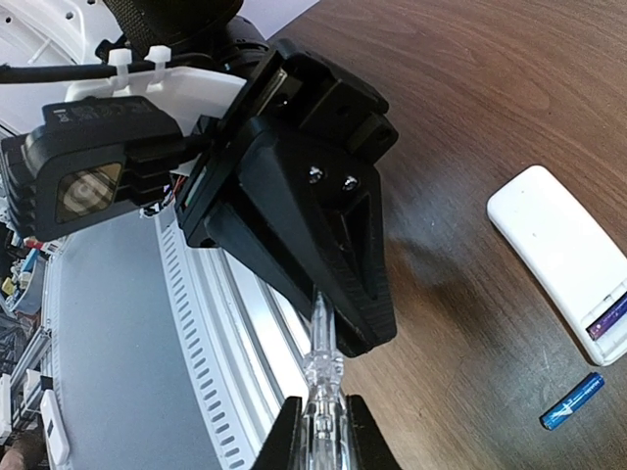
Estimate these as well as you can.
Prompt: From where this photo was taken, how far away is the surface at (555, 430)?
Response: approx. 0.135 metres

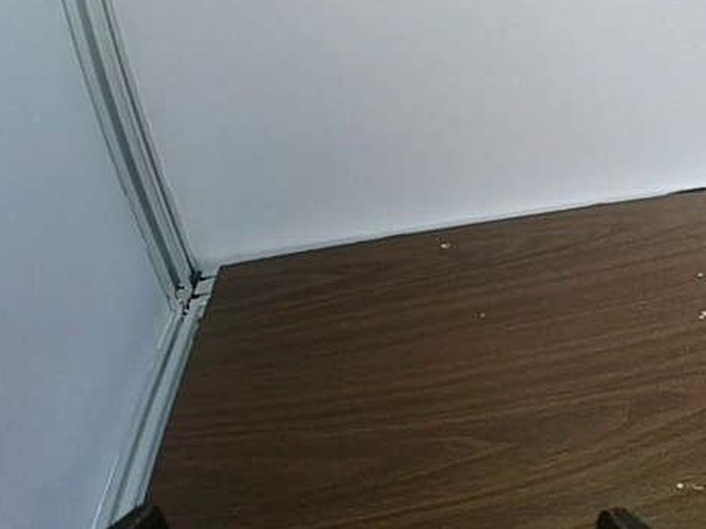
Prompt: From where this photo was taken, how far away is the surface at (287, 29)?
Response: approx. 0.397 metres

